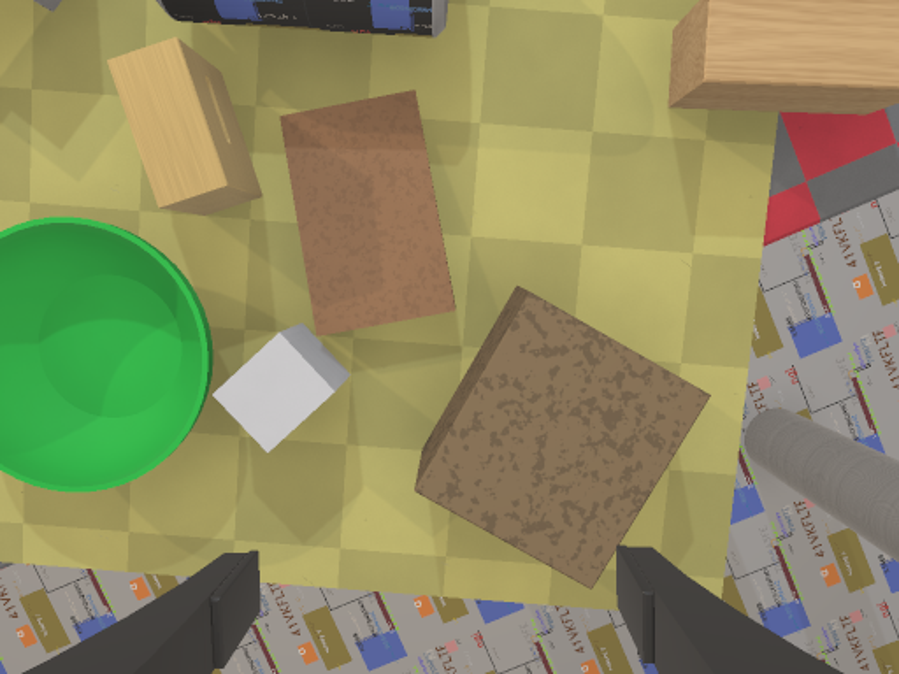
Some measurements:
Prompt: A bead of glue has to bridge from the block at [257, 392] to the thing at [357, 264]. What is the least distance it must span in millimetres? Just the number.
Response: 4

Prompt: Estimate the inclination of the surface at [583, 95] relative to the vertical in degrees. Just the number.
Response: 90

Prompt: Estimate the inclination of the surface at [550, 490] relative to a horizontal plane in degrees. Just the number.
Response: 0

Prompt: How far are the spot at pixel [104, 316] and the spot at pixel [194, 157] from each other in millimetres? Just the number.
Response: 107

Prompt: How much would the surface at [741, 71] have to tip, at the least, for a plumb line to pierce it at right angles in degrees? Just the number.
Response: 1

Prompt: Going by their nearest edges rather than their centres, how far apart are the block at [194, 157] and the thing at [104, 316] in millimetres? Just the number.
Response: 18

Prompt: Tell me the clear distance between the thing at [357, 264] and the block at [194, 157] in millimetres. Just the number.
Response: 16

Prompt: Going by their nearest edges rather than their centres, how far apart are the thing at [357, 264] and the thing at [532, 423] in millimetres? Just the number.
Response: 20

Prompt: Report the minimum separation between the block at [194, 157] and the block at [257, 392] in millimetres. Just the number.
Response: 64

